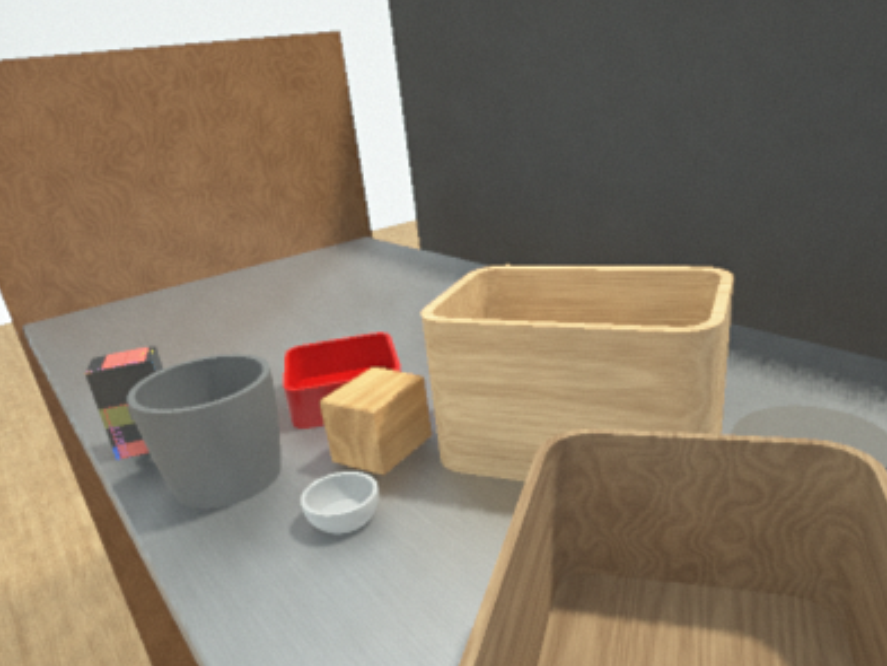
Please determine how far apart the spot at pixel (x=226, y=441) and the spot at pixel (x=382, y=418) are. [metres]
0.108

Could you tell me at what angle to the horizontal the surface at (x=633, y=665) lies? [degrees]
0

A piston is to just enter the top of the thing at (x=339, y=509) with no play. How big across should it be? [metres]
0.046

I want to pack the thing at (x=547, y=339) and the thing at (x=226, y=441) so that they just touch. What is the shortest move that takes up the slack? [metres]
0.115

